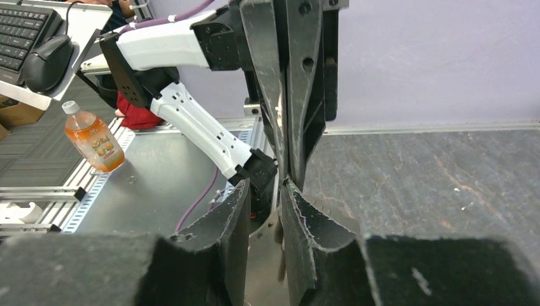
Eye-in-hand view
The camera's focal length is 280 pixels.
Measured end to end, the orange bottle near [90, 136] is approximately 19.8 cm.
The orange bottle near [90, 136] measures 8.9 cm across.
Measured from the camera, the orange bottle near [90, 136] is 66.1 cm away.
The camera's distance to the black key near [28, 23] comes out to 47.2 cm.
